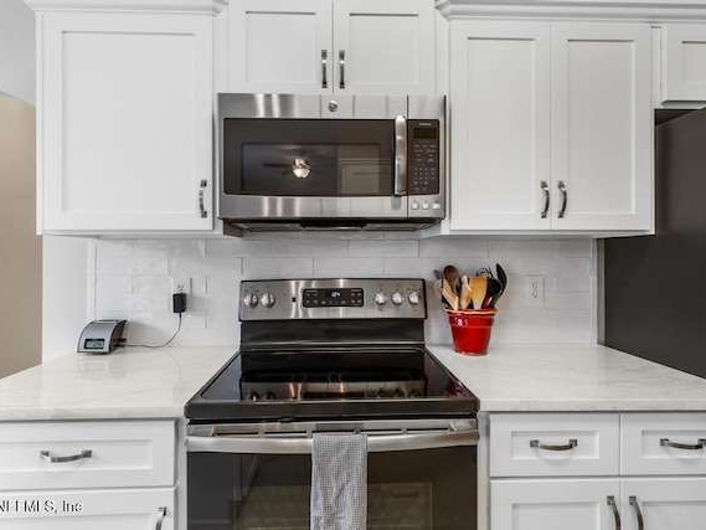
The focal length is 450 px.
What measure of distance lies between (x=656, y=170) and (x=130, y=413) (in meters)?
1.83

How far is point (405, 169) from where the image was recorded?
1.48 meters

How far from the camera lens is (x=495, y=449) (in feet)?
3.97

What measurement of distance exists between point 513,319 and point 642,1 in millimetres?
1218

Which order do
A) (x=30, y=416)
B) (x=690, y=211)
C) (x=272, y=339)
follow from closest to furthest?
(x=30, y=416), (x=690, y=211), (x=272, y=339)

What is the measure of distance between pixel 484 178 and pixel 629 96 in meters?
0.58

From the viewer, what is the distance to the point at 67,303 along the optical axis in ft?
5.97

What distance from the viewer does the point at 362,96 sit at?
58.4 inches

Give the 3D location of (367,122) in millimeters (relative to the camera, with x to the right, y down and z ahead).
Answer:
(48, -470, 1489)

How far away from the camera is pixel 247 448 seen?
113cm

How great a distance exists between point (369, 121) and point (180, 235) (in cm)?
75

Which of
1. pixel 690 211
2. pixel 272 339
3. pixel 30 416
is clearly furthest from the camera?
pixel 272 339

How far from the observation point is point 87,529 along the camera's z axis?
3.73ft

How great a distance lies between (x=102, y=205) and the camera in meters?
1.47

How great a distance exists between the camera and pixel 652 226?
1.58m

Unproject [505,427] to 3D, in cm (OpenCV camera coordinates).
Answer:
(40, 43, 121)

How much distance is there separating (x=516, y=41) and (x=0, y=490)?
6.60ft

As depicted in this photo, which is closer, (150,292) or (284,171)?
(284,171)

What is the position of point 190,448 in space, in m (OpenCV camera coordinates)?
(-0.41, 0.47, 1.13)

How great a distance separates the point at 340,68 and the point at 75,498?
146cm

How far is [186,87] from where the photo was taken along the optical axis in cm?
148

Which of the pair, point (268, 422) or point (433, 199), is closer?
point (268, 422)

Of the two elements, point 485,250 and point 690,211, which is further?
point 485,250
